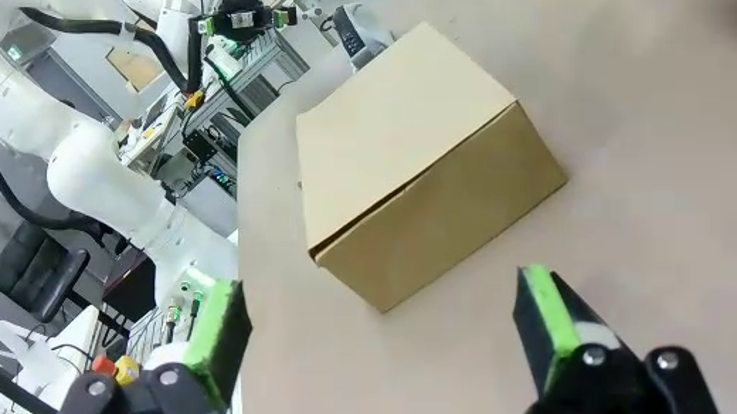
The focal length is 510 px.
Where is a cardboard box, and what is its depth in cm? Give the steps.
Location: (424, 159)
Edges: (308, 242), (507, 92)
Apparent span = sqrt((507 - 308)**2 + (242 - 92)**2) = 249 px
Physical span ~ 17.9 cm
Distance = focal length * physical span / apparent span = 510 * 17.9 / 249 = 36.7 cm
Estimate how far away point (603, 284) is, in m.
0.285
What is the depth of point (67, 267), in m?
2.308
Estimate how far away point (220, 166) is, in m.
2.470
